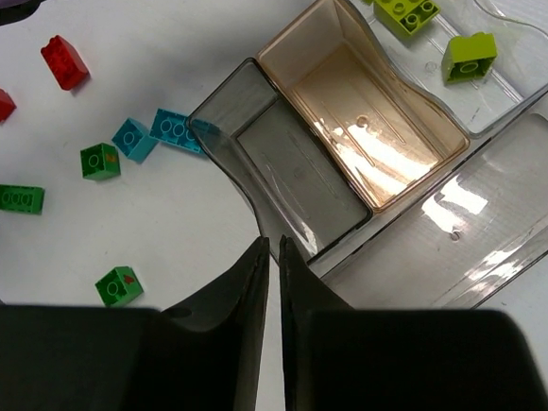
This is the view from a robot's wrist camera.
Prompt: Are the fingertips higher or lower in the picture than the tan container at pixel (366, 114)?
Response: lower

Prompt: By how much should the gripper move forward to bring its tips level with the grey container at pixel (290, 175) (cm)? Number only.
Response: 15.8

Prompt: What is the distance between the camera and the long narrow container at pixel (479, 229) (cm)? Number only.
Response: 29.4

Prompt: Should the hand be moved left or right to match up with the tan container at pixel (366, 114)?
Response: right

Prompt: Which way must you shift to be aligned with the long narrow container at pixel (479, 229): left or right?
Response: right

